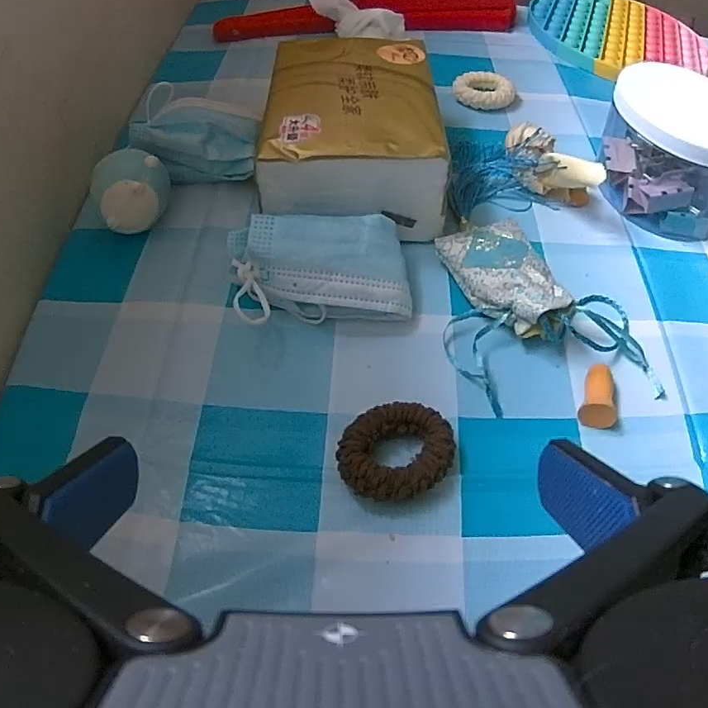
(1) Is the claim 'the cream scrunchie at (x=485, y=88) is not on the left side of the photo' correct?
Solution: yes
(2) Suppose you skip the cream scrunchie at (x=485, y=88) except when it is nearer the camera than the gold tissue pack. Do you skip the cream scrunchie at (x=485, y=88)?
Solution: yes
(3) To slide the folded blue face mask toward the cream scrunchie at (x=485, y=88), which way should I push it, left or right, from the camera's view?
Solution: right
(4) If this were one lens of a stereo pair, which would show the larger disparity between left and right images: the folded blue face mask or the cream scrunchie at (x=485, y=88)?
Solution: the folded blue face mask
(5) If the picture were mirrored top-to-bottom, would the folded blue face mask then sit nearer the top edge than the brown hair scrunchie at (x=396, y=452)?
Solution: no
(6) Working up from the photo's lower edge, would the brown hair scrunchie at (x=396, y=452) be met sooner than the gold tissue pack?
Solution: yes
